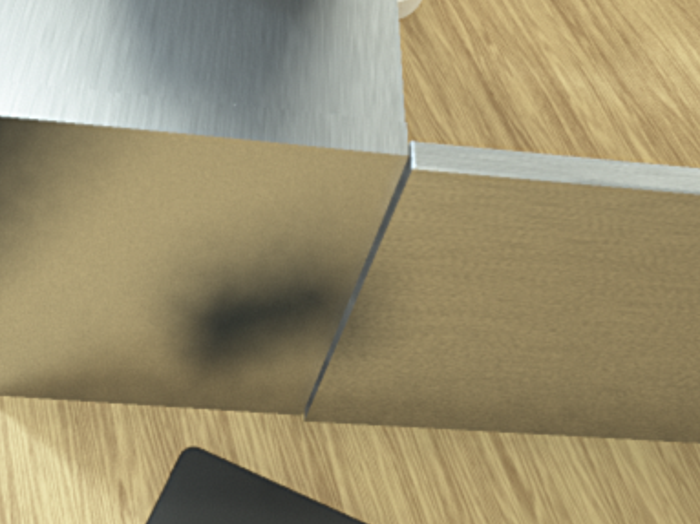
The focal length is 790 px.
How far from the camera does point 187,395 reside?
56.4 centimetres

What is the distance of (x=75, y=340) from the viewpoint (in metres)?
0.479

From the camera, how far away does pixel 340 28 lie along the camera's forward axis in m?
0.347

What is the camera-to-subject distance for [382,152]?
316 millimetres

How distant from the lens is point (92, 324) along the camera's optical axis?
458 millimetres

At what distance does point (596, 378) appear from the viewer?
525 mm

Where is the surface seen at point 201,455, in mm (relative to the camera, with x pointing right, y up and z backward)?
(-105, -137, -566)

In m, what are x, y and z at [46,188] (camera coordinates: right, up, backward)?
(-0.132, 0.032, -0.336)

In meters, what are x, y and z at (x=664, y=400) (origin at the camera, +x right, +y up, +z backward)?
(0.214, -0.094, -0.562)

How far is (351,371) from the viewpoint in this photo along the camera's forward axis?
510mm

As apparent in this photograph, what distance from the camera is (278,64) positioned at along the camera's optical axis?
1.083 ft

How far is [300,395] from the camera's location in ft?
1.848
